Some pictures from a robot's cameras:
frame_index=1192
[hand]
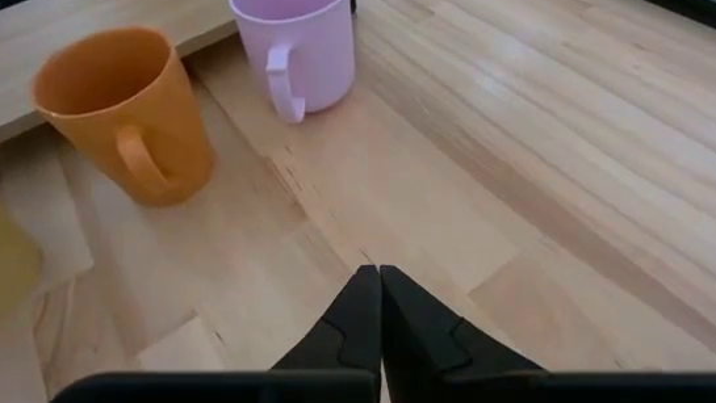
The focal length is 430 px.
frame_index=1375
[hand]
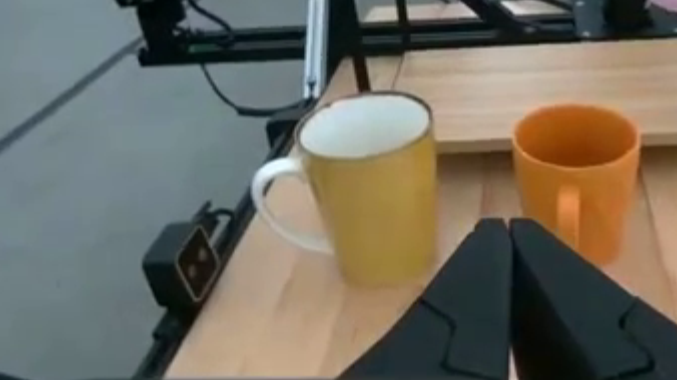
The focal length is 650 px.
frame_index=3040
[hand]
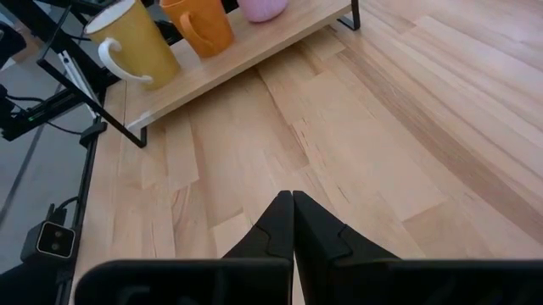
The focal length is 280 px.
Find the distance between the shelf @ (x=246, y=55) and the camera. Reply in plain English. I'd say 42.6 cm.
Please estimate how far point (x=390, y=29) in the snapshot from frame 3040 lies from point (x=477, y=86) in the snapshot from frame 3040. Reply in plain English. Roughly 16.4 cm.
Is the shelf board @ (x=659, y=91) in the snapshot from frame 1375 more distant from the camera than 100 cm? No.
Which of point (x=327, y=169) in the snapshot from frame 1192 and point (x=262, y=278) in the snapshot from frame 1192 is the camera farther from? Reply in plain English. Point (x=327, y=169) in the snapshot from frame 1192 is farther.
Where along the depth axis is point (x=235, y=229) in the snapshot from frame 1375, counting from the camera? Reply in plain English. About 57.6 cm from the camera.
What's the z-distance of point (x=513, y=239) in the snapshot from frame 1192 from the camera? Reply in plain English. It's roughly 27.5 cm from the lens.
